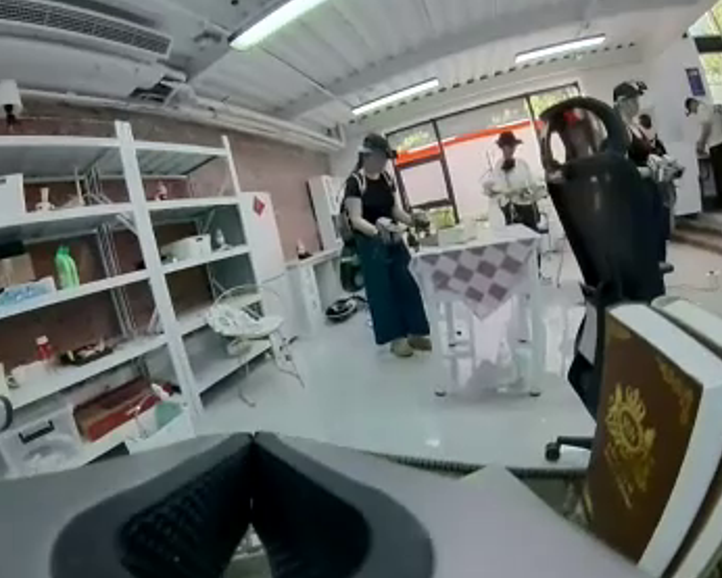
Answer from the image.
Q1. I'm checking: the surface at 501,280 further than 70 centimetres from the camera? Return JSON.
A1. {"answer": true}

